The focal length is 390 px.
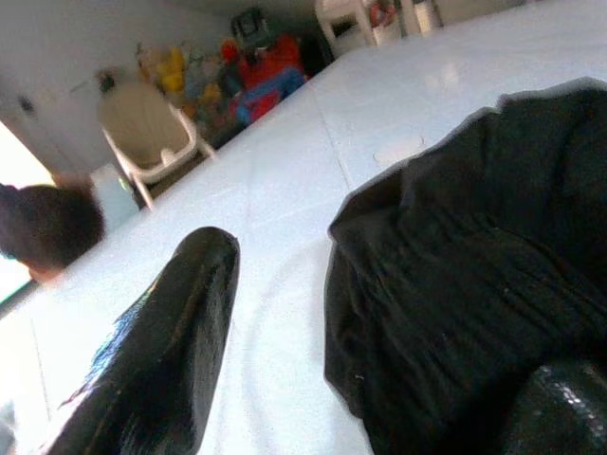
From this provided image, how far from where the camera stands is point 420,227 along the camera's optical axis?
123mm

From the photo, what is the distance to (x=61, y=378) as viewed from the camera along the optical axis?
0.35 metres

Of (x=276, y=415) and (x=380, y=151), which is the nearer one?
(x=276, y=415)

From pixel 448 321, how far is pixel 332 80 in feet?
2.52

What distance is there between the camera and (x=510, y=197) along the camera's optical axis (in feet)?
0.40

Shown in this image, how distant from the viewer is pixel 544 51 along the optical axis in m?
0.44

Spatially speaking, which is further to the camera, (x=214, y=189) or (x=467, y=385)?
(x=214, y=189)

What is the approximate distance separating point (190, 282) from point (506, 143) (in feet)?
0.37

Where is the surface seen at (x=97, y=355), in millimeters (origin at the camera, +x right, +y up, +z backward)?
(-33, -20, -60)

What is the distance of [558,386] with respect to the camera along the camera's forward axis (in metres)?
0.07

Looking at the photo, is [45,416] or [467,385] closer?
[467,385]

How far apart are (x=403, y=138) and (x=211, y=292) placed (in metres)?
0.38

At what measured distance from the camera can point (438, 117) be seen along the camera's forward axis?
1.378 ft

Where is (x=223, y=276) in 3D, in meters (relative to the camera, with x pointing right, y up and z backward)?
(-0.019, -0.011, -0.087)

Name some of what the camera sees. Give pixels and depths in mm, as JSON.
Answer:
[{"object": "cloth", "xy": [474, 266], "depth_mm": 104}]

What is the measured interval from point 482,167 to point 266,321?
189 mm

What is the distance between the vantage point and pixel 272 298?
291mm

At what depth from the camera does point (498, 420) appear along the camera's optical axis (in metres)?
0.07
